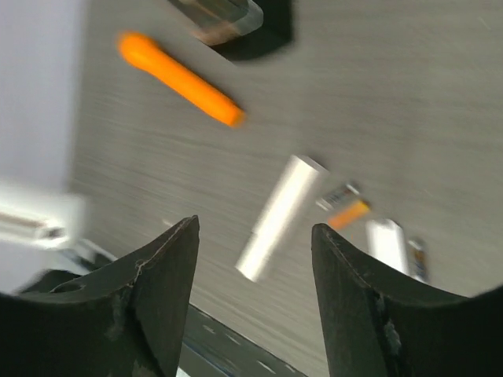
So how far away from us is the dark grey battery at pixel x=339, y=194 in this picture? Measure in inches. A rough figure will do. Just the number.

14

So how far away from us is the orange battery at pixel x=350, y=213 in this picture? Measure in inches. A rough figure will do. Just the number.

14

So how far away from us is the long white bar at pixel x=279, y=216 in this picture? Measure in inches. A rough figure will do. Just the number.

14

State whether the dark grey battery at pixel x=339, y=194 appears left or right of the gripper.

right

